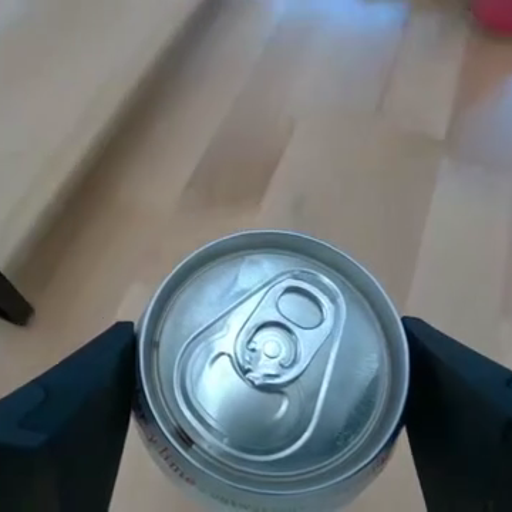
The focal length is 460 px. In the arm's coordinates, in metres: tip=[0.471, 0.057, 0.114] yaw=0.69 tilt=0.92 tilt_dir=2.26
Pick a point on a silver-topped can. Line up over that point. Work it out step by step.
Silver-topped can: at (270, 353)
Spot straight below the gripper: (241, 341)
Error right in the picture ≈ 0.005 m
Error up in the picture ≈ -0.010 m
Picture right, in the arm's axes = (cos(yaw), sin(yaw)) = (cos(0.69), sin(0.69)) = (0.771, 0.637)
Picture up, in the arm's axes = (-sin(yaw), cos(yaw)) = (-0.637, 0.771)
Move = error right × picture right + error up × picture up = 0.005 × (0.771, 0.637) + (-0.010) × (-0.637, 0.771) = (0.010, -0.005) m
New position = tip + move = (0.471, 0.057) + (0.010, -0.005) = (0.481, 0.052) m
Distance to move = √(0.010² + (-0.005)²) = 0.011 m
Lined up before the move (within 0.02 m)? 0.011 < 0.02, so yes
